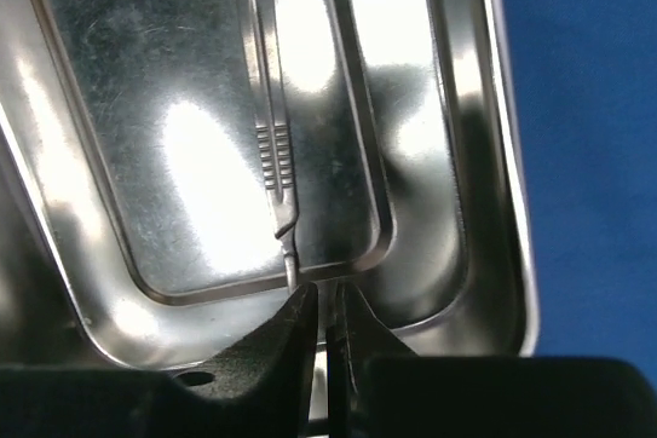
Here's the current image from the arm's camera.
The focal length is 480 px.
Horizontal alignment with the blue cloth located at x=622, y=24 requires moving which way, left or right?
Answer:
right
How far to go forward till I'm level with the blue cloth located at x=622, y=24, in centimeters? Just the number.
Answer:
5.5
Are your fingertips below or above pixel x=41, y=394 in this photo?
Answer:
above
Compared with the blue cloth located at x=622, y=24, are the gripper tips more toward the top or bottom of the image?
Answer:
bottom
